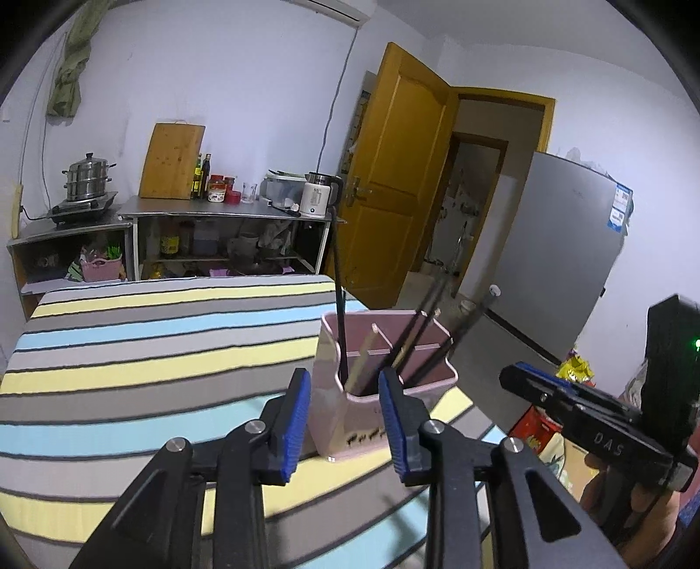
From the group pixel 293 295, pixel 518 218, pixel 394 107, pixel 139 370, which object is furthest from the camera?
pixel 394 107

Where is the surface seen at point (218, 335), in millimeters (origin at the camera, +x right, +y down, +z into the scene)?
(-212, 48, 406)

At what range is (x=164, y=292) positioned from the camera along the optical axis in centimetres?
46.3

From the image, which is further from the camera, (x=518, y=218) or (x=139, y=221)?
(x=139, y=221)

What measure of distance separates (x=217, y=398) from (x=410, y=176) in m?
1.83

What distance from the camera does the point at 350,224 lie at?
162.6 centimetres

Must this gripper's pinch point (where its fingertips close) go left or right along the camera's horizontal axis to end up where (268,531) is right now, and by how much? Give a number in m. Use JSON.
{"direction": "left", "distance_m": 0.073}

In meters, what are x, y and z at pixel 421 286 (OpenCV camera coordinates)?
(0.886, -0.227, 3.109)

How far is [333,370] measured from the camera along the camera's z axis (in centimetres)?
24.6

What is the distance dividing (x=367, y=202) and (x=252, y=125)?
34.81 inches

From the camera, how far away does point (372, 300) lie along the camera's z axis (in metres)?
2.14

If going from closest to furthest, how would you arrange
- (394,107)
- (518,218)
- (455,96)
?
(518,218)
(394,107)
(455,96)

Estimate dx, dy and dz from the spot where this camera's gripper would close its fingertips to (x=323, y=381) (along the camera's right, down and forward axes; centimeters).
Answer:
(-2.5, 4.2, 13.9)

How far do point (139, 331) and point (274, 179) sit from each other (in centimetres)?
127.8

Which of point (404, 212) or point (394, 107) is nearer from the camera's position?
point (394, 107)

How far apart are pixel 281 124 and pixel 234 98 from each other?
0.35 m

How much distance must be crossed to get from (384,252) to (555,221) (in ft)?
4.19

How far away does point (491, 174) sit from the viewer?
2.84 metres

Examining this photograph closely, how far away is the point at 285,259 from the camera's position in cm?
164.5

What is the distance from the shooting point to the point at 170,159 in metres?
1.07

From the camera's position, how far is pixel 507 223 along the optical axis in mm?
2436

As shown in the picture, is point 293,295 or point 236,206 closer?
point 293,295

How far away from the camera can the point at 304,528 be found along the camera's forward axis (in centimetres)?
18.8

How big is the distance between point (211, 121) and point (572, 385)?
1.77 m

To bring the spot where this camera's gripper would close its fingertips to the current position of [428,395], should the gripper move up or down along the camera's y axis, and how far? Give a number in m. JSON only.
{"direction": "down", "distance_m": 0.059}

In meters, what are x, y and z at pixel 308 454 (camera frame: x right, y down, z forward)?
(-0.044, 0.169, 0.270)

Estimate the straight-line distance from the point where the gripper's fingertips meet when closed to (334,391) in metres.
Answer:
0.12
